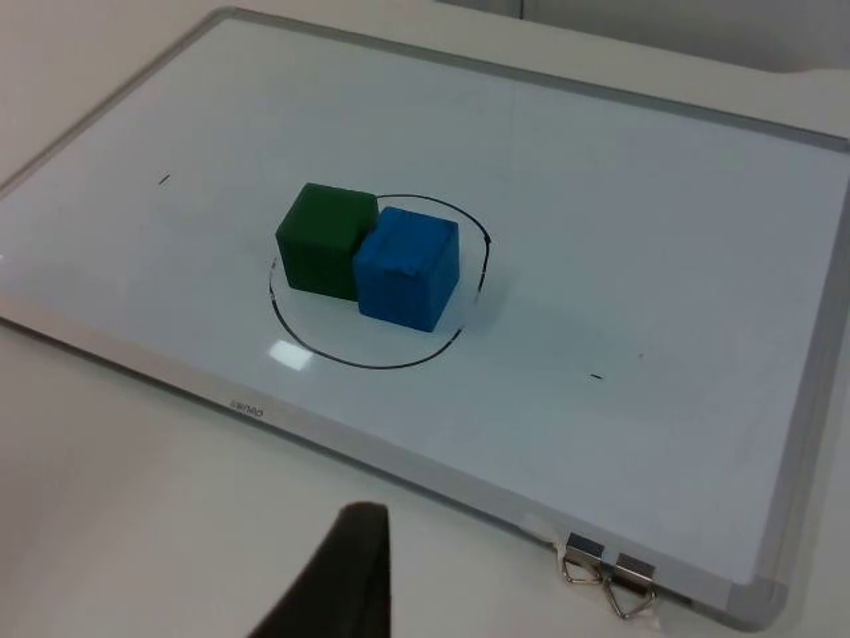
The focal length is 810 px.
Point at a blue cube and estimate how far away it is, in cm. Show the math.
Pixel: (408, 258)
Opposite edges: (391, 322), (421, 214)
Size in pixels = √((421 − 391)² + (322 − 214)²) = 112 px
Physical size ≈ 6.7 cm
Depth = focal length × physical size ÷ size in pixels = 810 × 6.7 ÷ 112 = 48.5 cm
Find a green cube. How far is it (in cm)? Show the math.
Pixel: (328, 219)
Opposite edges: (312, 291), (334, 188)
Size in pixels = √((334 − 312)² + (291 − 188)²) = 105 px
Physical size ≈ 6.5 cm
Depth = focal length × physical size ÷ size in pixels = 810 × 6.5 ÷ 105 = 50.1 cm
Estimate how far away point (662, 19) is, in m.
0.725
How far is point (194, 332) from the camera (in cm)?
50.3
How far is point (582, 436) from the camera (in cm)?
43.9
